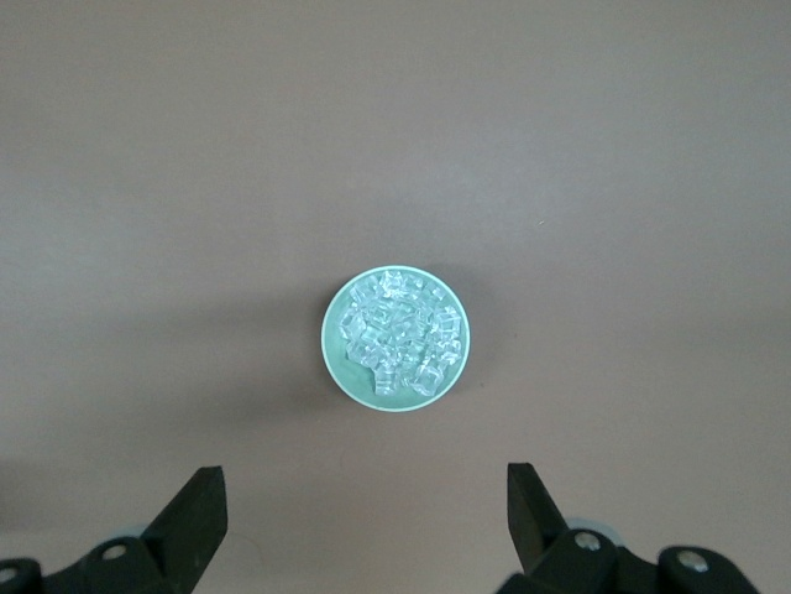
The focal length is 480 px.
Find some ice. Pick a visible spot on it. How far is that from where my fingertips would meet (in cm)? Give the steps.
Where the fingertips would meet: pixel (366, 473), depth ~ 16.4 cm
Ice: pixel (402, 332), depth ~ 44.7 cm
Forward = object depth - fingertip depth = 44.7 - 16.4 = 28.3 cm
Right of the fingertips ~ 1.4 cm
Down from the fingertips ~ -2.9 cm
Total distance = sqrt(forward**2 + right**2 + down**2) = sqrt(28.3**2 + 1.4**2 + (-2.9)**2) = 28.5 cm
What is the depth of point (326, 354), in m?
0.437
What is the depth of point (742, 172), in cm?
45.8
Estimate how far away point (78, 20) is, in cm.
44.9
